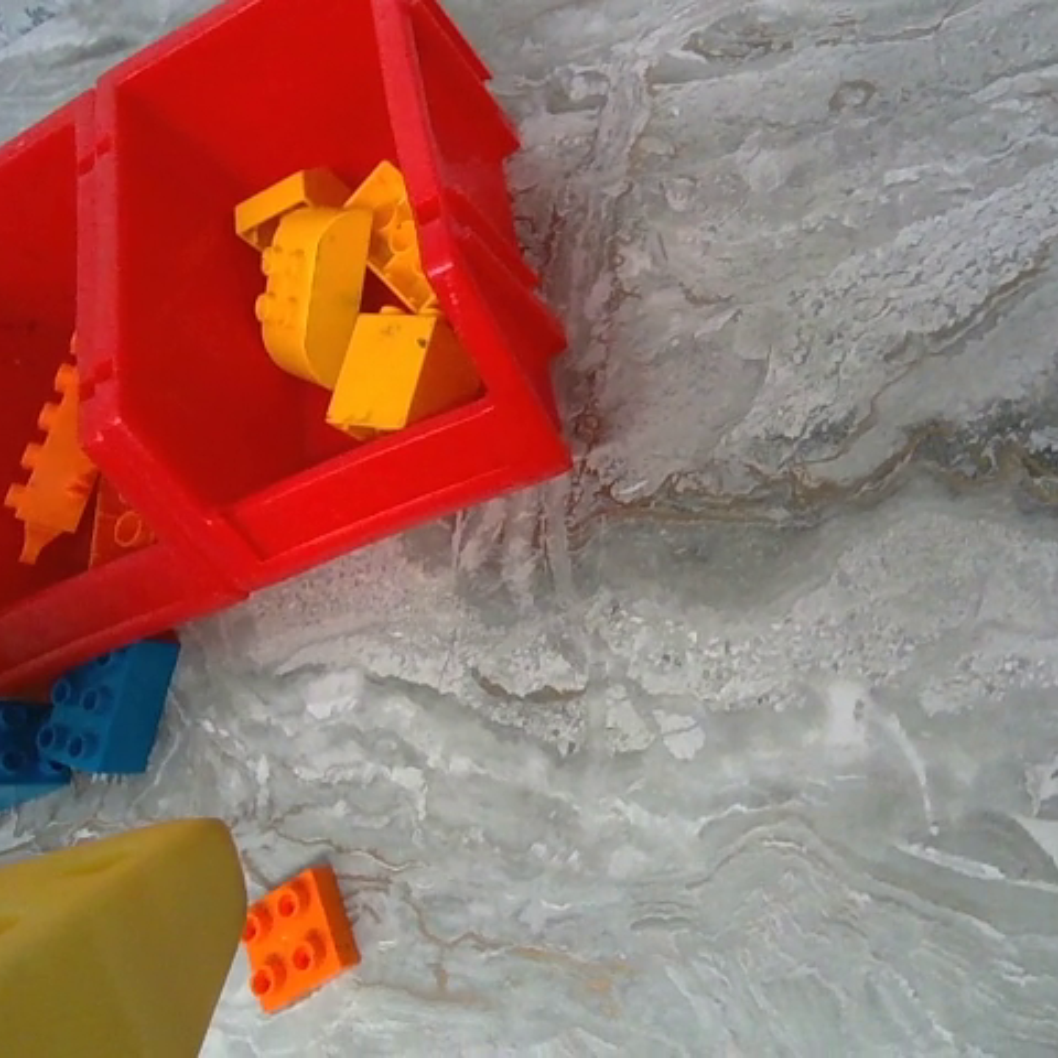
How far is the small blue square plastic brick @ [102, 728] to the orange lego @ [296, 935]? 4.2 in.
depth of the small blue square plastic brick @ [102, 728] 11.7 in.
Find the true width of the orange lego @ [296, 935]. 1.3 in.
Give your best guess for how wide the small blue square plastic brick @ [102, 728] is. 1.5 in.
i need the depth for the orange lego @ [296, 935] 10.2 in.
